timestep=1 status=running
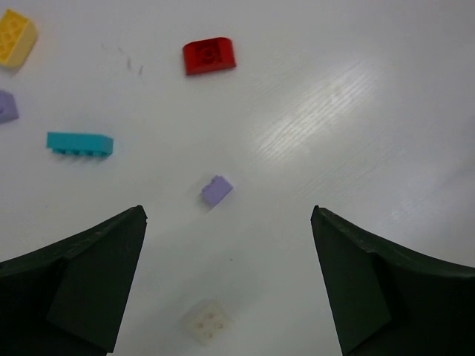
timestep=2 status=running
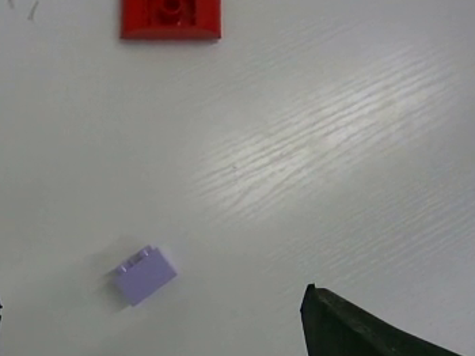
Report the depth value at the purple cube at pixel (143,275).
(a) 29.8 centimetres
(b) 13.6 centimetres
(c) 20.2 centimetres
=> a
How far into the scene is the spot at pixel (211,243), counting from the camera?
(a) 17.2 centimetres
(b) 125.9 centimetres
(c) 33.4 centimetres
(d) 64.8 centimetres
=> c
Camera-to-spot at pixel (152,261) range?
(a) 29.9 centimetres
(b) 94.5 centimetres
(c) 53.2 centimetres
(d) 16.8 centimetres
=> a
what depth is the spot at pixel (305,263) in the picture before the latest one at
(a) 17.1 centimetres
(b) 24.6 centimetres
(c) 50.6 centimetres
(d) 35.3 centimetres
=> d
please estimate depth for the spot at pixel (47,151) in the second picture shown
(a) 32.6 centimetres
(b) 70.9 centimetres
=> a
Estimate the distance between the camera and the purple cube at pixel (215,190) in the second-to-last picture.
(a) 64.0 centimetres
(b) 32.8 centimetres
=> b
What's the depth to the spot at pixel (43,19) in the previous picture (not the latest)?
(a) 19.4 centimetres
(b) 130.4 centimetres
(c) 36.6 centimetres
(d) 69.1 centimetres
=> c
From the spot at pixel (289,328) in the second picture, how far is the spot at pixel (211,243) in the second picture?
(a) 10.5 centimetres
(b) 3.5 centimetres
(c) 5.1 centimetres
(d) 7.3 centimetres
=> d
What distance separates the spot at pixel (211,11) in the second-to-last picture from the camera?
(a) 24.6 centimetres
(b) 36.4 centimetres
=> b
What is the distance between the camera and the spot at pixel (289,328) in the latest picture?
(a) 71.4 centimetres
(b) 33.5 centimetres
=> b
